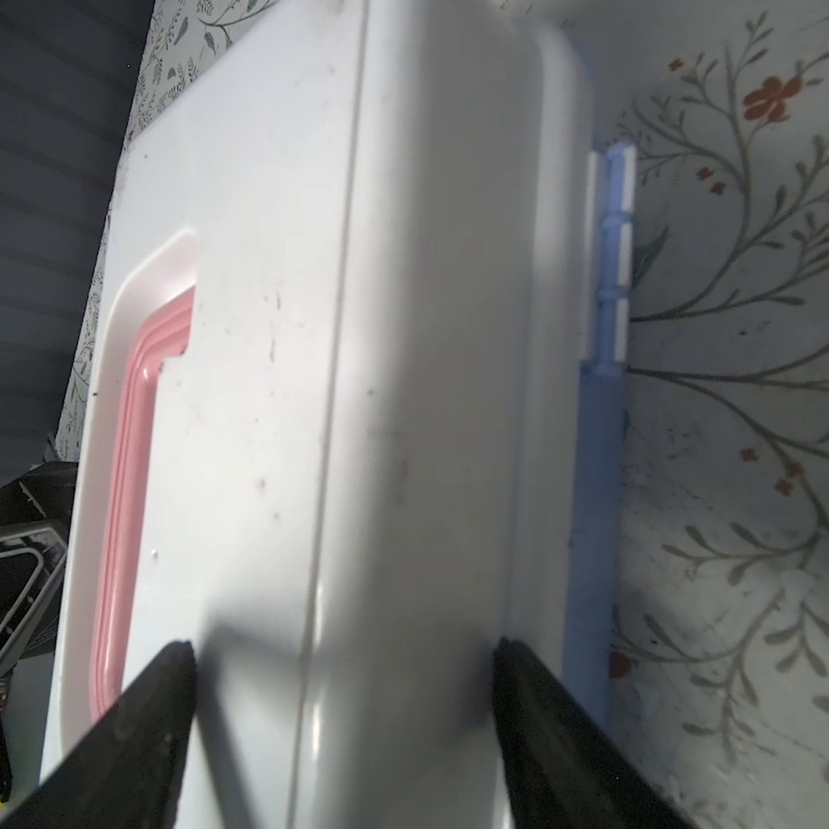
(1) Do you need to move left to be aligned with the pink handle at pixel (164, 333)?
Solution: Yes.
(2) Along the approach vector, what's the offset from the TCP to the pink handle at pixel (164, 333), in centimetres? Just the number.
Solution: 6.6
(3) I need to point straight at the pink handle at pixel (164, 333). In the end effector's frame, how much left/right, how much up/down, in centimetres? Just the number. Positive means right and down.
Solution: (-5.0, -4.4)
